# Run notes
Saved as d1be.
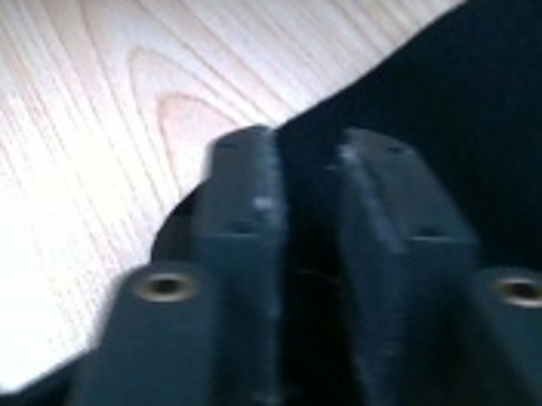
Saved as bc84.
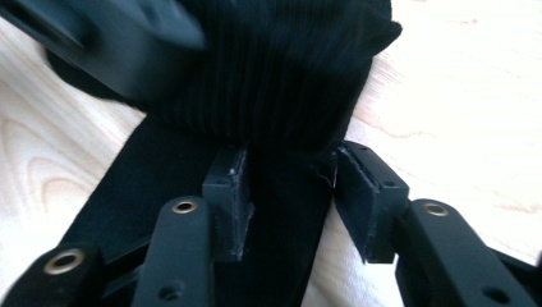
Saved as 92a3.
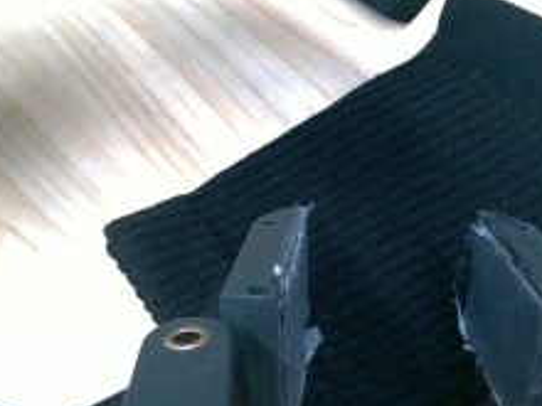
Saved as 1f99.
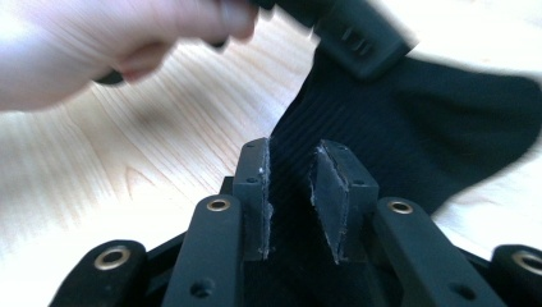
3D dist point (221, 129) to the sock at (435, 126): 11.8 centimeters
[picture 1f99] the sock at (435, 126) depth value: 11.9 centimeters
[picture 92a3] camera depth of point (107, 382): 13.1 centimeters
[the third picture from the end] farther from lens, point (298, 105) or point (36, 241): Point (36, 241)
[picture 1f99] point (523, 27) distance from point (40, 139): 35.2 centimeters
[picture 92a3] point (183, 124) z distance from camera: 17.3 centimeters
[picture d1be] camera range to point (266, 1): 15.6 centimeters
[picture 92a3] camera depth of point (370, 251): 11.2 centimeters
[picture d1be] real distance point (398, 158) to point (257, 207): 2.5 centimeters
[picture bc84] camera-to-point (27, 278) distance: 4.6 centimeters
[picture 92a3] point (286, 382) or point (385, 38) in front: Point (286, 382)
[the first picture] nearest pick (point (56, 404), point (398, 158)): Point (56, 404)
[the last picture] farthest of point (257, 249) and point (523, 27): Point (523, 27)
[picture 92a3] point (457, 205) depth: 11.6 centimeters
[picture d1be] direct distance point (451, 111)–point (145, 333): 8.7 centimeters
